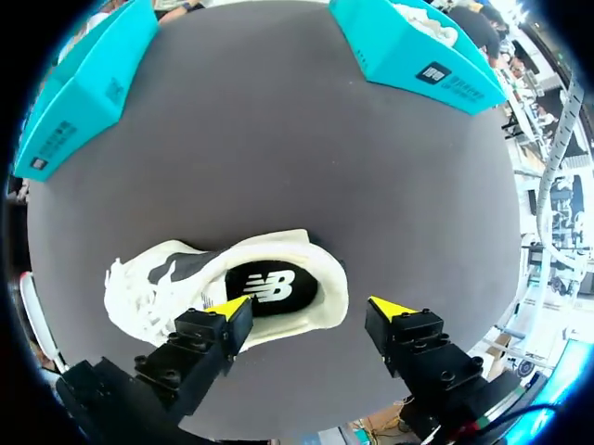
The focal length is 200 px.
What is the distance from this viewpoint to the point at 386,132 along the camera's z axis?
25.1 centimetres

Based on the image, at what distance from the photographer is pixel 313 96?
8.89 inches

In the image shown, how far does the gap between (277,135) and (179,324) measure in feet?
0.715

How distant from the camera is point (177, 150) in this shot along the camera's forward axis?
189mm

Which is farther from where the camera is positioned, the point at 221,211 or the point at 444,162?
the point at 444,162

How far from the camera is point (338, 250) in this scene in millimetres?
236

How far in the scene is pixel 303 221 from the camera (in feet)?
0.741

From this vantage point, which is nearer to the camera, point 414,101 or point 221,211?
point 221,211

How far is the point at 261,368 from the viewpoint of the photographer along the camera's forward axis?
21.6 cm

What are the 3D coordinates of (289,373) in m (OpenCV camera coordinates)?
(-0.030, 0.209, 0.224)

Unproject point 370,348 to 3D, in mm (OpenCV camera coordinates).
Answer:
(94, 185, 250)

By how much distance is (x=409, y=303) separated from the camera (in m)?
0.263

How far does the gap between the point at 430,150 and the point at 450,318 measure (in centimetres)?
32.9

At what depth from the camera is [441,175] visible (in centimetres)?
27.7

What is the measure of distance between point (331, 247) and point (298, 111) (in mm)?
180

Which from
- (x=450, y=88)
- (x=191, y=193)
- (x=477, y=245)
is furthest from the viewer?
(x=477, y=245)

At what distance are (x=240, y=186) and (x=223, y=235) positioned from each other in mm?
59

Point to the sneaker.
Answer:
(187, 279)
